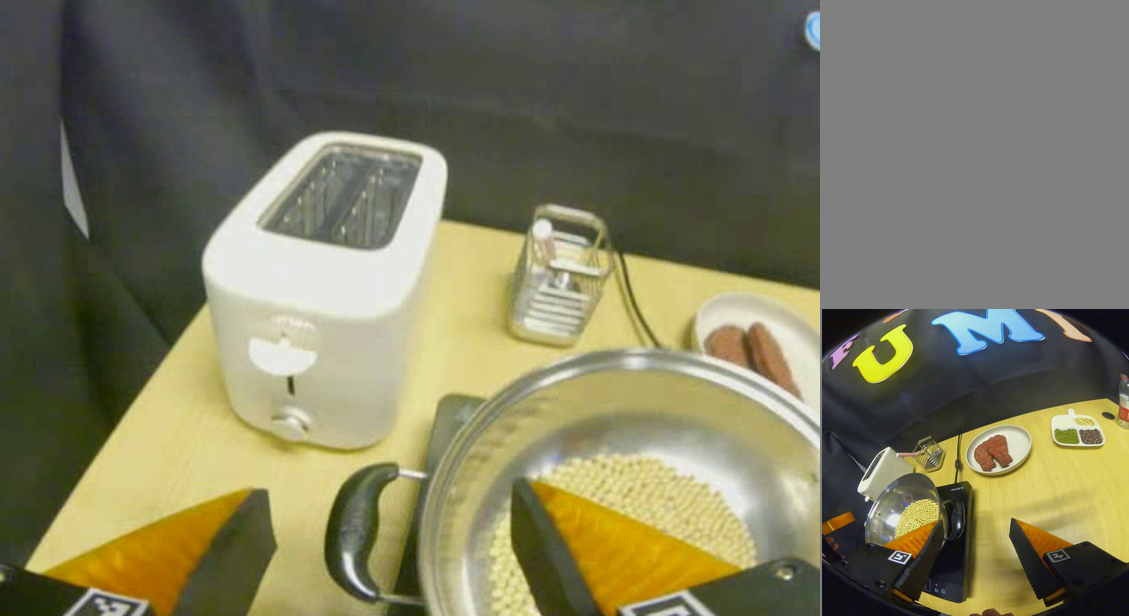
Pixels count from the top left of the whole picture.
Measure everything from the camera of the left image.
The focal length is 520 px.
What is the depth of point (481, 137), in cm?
62.6
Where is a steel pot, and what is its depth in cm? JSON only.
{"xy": [664, 421], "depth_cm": 29.7}
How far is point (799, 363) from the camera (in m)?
0.471
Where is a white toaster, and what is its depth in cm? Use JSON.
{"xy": [322, 301], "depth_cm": 27.4}
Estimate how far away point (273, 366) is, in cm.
27.9
